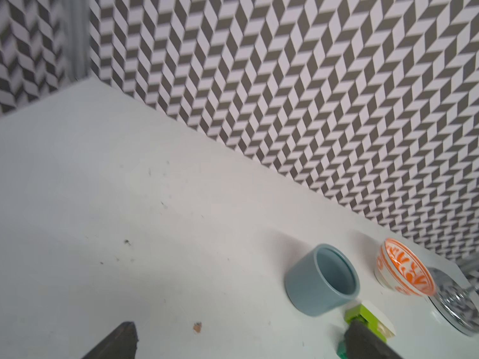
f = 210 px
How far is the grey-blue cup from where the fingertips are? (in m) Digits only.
0.209
